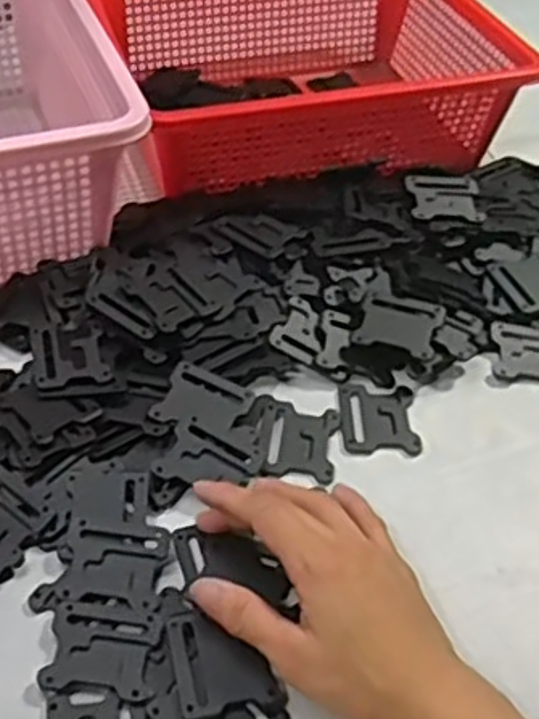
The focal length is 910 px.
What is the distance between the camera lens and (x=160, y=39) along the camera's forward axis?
2.626 feet

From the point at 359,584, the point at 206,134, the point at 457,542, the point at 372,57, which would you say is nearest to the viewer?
the point at 359,584

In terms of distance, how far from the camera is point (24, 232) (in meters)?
0.58

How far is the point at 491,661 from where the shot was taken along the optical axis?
443mm

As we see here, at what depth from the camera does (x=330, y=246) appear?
2.022ft

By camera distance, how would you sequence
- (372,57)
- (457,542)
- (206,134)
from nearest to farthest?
(457,542)
(206,134)
(372,57)

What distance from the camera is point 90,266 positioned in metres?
0.58

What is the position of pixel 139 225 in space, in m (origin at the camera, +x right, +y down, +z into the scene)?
(-0.094, -0.096, 0.645)

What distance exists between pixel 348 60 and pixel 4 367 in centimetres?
49.1

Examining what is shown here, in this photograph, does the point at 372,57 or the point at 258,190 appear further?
the point at 372,57

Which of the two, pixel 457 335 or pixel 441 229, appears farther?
pixel 441 229

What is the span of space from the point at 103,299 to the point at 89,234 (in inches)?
2.53

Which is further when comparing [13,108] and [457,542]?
[13,108]

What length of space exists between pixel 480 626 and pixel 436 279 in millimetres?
233

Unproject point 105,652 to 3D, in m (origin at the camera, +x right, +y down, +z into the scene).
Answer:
(-0.076, 0.135, 0.424)

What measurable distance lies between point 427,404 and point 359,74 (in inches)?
17.05

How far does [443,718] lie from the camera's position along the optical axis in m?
0.37

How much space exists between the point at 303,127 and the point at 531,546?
325 millimetres

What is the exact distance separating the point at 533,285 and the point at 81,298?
29.8 cm

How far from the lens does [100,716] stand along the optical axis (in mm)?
406

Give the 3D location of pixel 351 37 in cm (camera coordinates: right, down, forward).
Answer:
(7.8, -30.6, 86.1)

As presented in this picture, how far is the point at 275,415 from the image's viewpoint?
541 millimetres

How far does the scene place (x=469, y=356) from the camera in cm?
57.5
